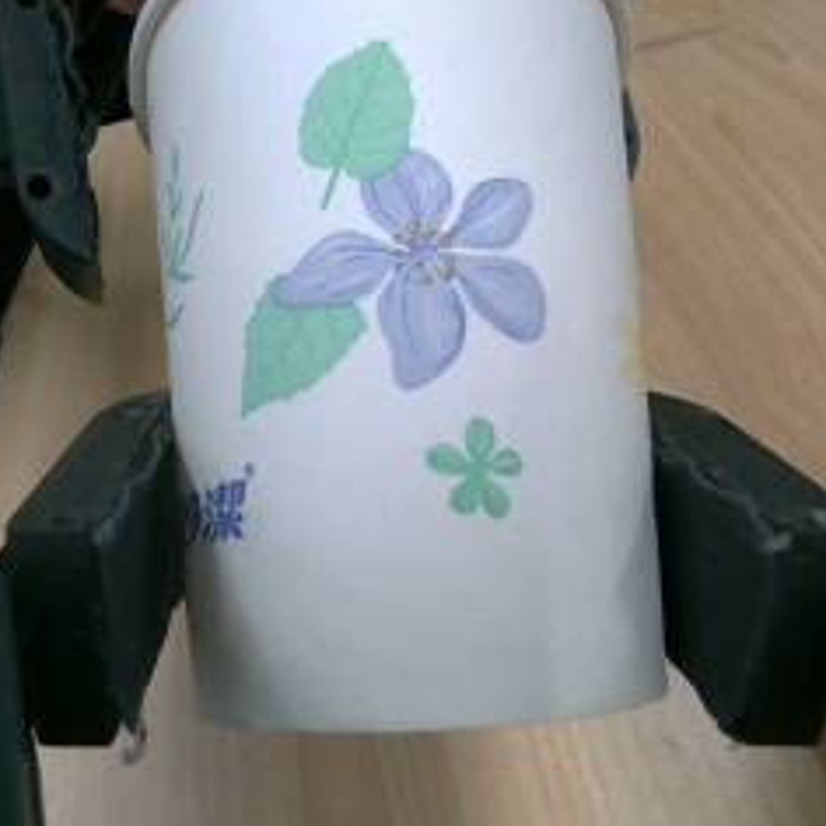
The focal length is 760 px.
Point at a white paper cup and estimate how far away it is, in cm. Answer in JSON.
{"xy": [383, 120], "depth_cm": 7.4}
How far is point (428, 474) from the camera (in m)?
0.072
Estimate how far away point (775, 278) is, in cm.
28.1
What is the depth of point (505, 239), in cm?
7.4
